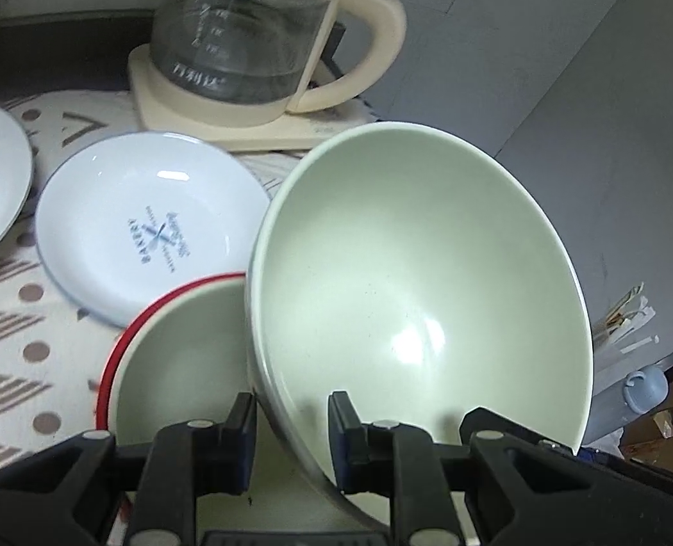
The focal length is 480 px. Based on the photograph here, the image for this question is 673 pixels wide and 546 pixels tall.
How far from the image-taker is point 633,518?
0.190 feet

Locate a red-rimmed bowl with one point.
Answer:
(177,361)

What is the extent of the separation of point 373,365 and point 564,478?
0.406 ft

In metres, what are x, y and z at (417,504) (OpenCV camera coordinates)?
(0.014, 0.037, 0.070)

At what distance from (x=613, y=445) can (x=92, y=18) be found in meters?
1.24

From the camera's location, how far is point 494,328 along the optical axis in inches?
8.07

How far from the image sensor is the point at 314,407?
0.17 metres

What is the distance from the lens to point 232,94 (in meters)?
0.36

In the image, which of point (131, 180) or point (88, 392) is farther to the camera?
point (131, 180)

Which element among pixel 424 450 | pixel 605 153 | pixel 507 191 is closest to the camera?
pixel 424 450

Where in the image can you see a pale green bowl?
(421, 285)

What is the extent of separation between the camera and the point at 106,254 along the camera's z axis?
0.998ft

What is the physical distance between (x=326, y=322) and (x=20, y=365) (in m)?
0.20

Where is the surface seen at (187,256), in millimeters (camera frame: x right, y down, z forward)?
(-106, -12, 329)

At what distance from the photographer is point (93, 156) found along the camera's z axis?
0.31 metres

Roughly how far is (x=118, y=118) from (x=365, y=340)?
316mm

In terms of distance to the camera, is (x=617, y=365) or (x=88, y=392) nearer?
(x=88, y=392)

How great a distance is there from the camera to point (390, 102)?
73.7 centimetres

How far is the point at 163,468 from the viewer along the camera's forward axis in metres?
0.08
